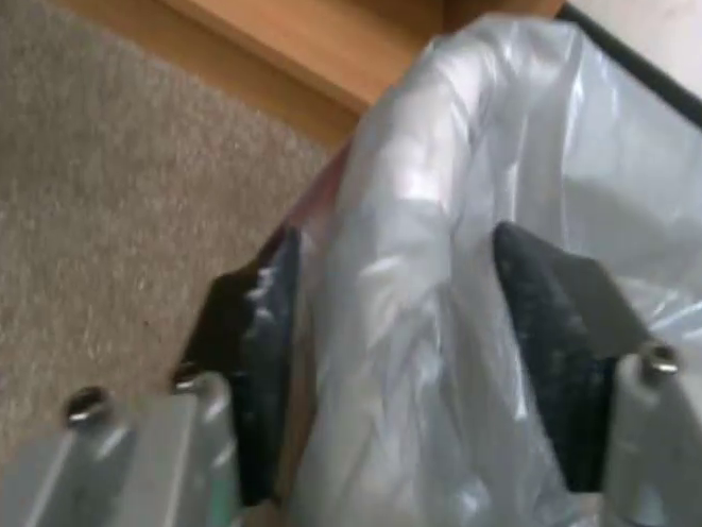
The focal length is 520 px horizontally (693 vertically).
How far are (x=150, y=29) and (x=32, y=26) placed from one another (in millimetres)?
88

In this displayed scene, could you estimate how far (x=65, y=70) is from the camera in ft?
1.302

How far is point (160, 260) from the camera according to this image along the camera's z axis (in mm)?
385

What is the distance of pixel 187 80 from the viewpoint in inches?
17.23

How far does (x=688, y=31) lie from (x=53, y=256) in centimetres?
60.9

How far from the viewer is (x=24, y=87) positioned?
38.0 centimetres

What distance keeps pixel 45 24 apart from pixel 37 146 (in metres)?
0.085

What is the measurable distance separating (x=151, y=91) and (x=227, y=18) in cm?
8.3

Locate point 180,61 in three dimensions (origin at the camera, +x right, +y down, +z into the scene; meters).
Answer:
(-0.144, -0.129, 0.430)

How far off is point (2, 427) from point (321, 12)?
0.327 m

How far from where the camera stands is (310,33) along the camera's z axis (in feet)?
1.405

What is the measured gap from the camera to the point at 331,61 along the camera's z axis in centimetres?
42.7

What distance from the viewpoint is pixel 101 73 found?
1.341 feet

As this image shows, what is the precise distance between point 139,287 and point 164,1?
0.546ft

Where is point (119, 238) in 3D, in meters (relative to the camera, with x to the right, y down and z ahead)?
(-0.168, -0.014, 0.376)

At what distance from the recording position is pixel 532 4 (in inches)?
14.56

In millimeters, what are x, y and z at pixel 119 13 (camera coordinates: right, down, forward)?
(-186, -151, 406)

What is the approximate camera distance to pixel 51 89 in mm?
388
